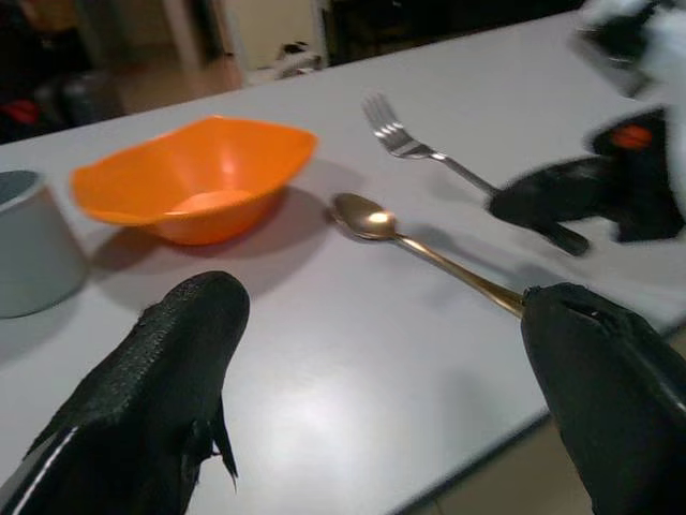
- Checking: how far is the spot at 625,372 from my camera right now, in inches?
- I'd say 2.6 in.
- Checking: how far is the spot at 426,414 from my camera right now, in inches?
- I'd say 8.4 in.
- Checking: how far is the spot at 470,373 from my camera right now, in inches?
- I'd say 9.1 in.
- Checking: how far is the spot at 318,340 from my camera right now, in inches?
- I'd say 10.2 in.
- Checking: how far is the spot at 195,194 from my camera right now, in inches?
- I'd say 15.9 in.
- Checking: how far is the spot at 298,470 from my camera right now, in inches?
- I'd say 7.7 in.
